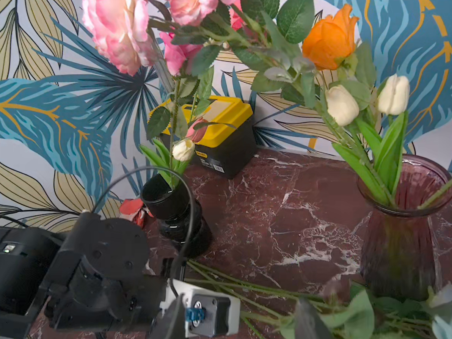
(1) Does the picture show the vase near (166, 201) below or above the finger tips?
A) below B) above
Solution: B) above
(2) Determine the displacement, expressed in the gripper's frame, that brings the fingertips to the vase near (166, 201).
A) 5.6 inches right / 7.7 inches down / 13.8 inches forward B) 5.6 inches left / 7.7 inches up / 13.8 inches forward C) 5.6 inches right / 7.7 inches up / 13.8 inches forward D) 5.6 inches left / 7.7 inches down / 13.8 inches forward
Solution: D) 5.6 inches left / 7.7 inches down / 13.8 inches forward
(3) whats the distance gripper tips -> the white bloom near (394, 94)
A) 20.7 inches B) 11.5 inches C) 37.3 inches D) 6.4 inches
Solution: B) 11.5 inches
